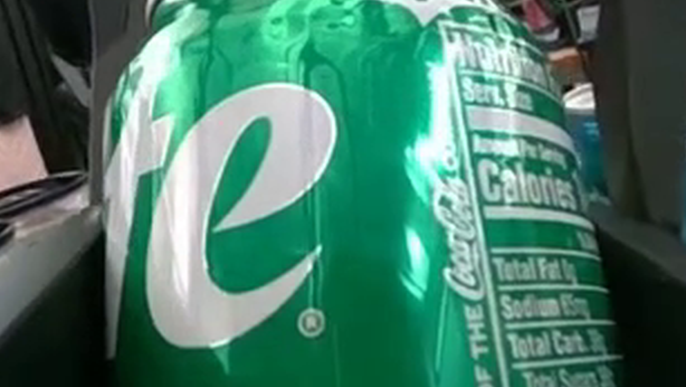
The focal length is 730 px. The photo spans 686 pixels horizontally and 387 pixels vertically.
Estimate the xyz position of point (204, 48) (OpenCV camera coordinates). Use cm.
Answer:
(-1.7, -1.8, 8.5)

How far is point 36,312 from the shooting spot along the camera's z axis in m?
0.068

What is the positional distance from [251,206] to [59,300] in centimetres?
2.1

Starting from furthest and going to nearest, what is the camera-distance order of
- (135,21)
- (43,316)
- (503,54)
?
(135,21) > (503,54) > (43,316)

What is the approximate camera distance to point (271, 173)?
77 mm

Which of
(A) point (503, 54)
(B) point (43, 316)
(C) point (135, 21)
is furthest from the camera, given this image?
(C) point (135, 21)

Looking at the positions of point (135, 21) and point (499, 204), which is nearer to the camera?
point (499, 204)

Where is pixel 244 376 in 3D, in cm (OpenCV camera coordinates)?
(-1.0, 1.8, 7.2)

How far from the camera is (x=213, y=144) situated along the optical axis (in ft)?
0.263

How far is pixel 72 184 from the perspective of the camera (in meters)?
0.216

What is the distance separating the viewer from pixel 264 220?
0.248 ft

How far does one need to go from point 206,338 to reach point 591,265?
0.045 meters

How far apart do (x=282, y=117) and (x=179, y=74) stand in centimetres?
1.6

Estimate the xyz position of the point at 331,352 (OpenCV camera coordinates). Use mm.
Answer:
(-1, 15, 71)

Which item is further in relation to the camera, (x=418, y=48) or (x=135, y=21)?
(x=135, y=21)

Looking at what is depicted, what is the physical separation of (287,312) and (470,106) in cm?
3.1

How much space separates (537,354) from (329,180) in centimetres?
2.7

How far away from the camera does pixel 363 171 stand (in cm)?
7.7

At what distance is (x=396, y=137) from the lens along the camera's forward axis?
78 mm

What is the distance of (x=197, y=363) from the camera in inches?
2.88

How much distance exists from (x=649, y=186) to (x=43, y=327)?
11.0 centimetres

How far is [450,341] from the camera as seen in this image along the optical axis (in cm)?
7.3

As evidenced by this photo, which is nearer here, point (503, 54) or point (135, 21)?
point (503, 54)
